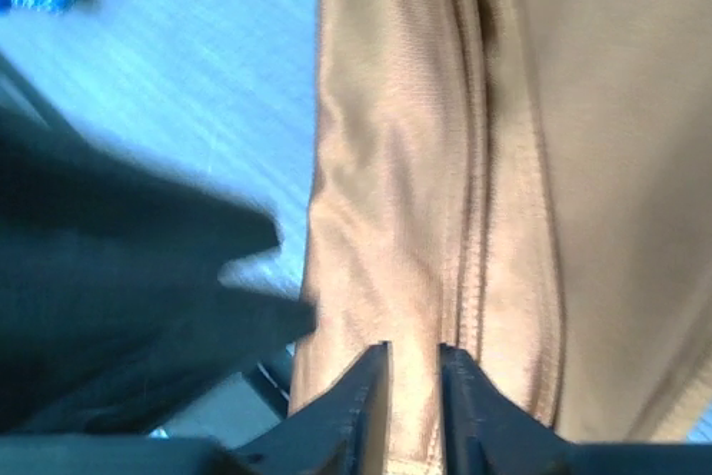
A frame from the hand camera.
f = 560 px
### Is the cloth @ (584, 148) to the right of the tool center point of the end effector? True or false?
True

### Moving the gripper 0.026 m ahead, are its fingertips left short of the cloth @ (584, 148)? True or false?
True

